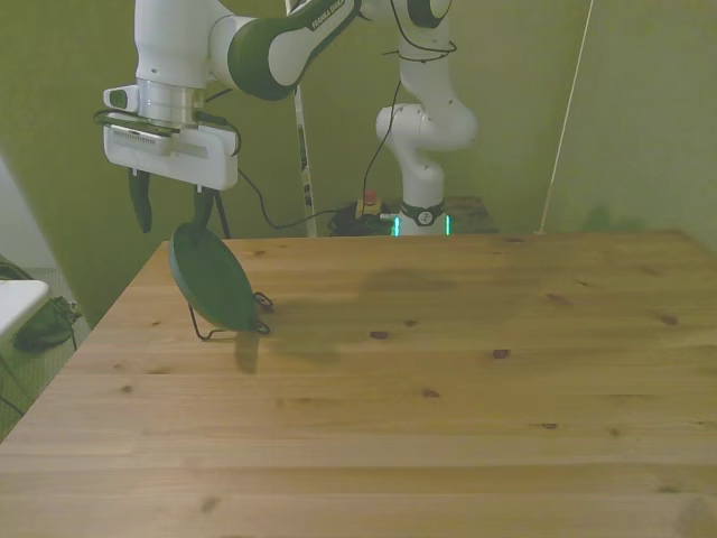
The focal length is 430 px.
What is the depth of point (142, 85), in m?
0.551
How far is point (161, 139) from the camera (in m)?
0.601
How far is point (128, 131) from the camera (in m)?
0.612
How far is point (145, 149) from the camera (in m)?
0.611
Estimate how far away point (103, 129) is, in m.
0.614
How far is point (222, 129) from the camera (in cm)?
58.4
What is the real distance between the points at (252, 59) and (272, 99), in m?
0.060
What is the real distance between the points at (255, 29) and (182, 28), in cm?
9.0
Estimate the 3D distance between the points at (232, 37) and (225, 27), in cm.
2.8
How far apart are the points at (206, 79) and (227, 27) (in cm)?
7.6
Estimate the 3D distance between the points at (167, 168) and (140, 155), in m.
0.046
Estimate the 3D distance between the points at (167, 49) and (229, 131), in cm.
11.5
